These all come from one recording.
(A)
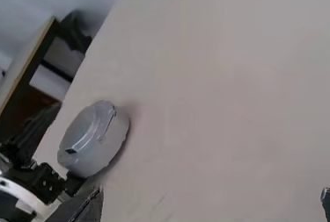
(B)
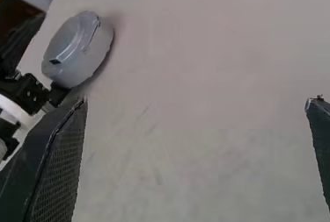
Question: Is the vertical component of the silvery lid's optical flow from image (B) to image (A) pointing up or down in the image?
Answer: down

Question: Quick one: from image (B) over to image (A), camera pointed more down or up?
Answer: up

